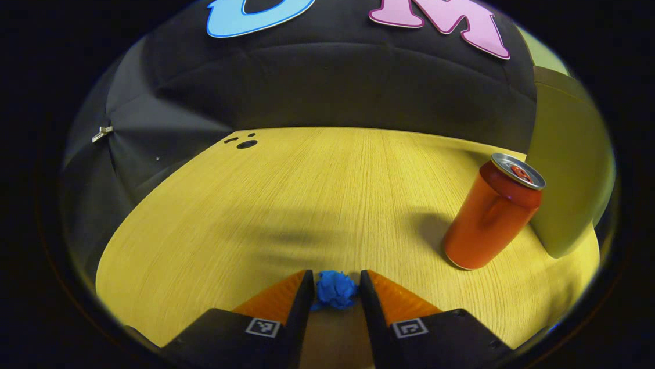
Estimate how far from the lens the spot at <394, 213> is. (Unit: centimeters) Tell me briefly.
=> In camera coordinates, the spot at <394, 213> has a depth of 20.6 cm.
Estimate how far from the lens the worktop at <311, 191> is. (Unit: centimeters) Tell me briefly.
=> In camera coordinates, the worktop at <311, 191> has a depth of 25.0 cm.
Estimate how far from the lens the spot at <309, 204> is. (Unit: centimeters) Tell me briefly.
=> In camera coordinates, the spot at <309, 204> has a depth of 22.7 cm.
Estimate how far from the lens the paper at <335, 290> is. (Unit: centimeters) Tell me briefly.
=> In camera coordinates, the paper at <335, 290> has a depth of 11.6 cm.
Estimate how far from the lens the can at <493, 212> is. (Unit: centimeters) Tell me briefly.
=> In camera coordinates, the can at <493, 212> has a depth of 9.5 cm.
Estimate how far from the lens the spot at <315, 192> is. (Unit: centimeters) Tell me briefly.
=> In camera coordinates, the spot at <315, 192> has a depth of 24.7 cm.
